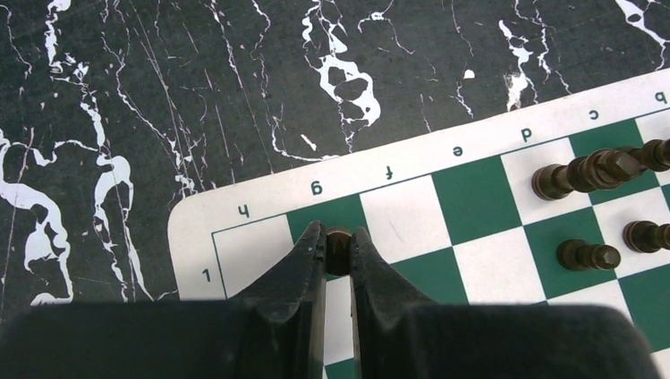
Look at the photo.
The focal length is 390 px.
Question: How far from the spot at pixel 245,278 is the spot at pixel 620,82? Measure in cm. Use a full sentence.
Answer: Going straight from the spot at pixel 620,82 to the spot at pixel 245,278 covers 21.6 cm.

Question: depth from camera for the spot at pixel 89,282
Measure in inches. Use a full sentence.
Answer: The camera is separated from the spot at pixel 89,282 by 7.4 in.

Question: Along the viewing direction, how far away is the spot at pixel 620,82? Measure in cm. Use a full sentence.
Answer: From where the picture was taken, the spot at pixel 620,82 is about 19.6 cm away.

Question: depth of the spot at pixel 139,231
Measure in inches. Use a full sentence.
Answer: Looking through the camera, the spot at pixel 139,231 is about 7.5 in away.

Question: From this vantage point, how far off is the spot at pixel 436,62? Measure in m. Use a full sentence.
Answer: From where the picture was taken, the spot at pixel 436,62 is about 0.201 m away.

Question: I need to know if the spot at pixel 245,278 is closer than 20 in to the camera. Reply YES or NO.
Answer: YES.

